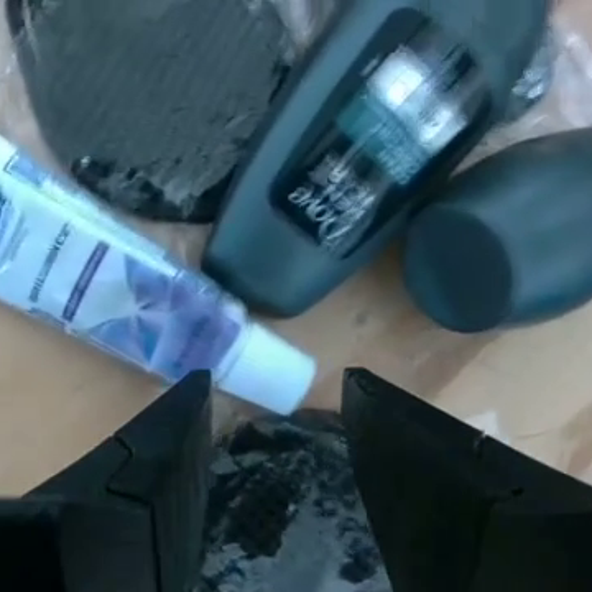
### Someone behind the camera is looking at the dark Dove bottle near (387, 148). Which way should they turn their head to see the white Crest tube near (92, 270), right or left?
left

### Assuming grippers parked at each side edge of the image and the closer one picks things up, will the right gripper pick up the white Crest tube near (92, 270)?
no

### Suppose you stand behind the camera facing the same way. Which shoulder, right or left, is the dark Dove bottle near (387, 148) farther from?
left

